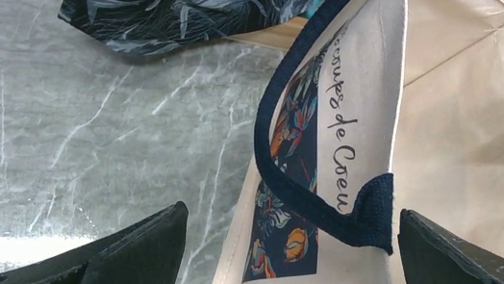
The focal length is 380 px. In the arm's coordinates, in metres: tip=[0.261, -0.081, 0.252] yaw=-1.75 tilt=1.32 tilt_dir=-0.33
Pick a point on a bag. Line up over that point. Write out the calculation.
Bag: pixel (430, 72)
Spot straight below the gripper: (169, 279)
Offset right in the image ~ 0.222 m
Offset up in the image ~ 0.225 m
Image right, in the arm's axes = (cos(yaw), sin(yaw)) = (cos(-1.75), sin(-1.75)) = (-0.178, -0.984)
Image up, in the arm's axes = (-sin(yaw), cos(yaw)) = (0.984, -0.178)
Move = offset right * image right + offset up * image up = 0.222 * (-0.178, -0.984) + 0.225 * (0.984, -0.178) = (0.182, -0.258) m
Goal = tip + move = (0.261, -0.081) + (0.182, -0.258) = (0.443, -0.339) m
Distance to move = sqrt(0.182**2 + (-0.258)**2) = 0.316 m
Lined up before the move (within 0.02 m)? 0.316 >= 0.02, so no
